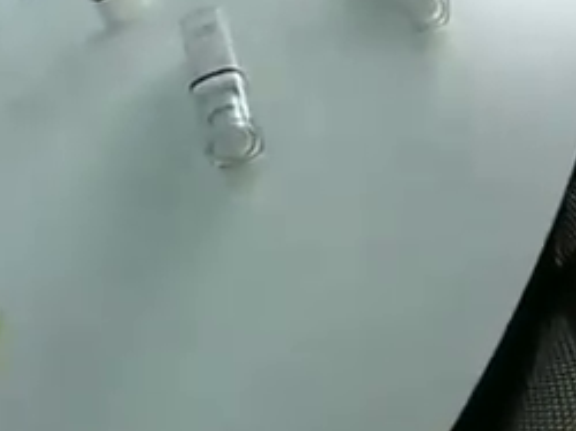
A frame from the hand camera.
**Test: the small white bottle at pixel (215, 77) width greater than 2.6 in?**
no

